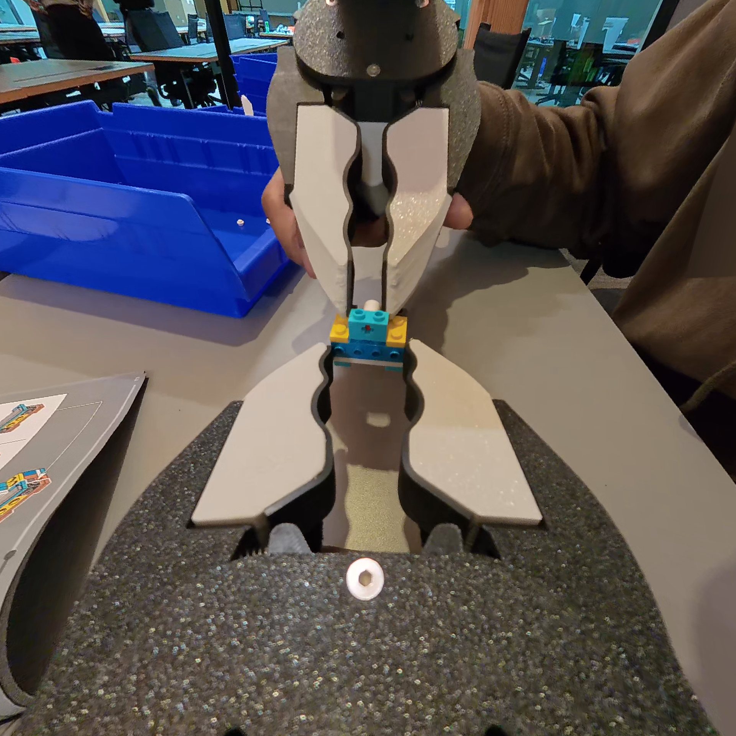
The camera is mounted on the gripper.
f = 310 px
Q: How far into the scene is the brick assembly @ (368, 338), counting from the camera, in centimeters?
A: 12.7 cm
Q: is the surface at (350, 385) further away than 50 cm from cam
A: No
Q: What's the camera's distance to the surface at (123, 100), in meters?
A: 2.134 m
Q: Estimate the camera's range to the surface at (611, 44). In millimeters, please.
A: 3766 mm
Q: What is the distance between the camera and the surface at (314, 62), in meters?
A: 0.133 m
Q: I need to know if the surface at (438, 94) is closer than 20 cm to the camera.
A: Yes
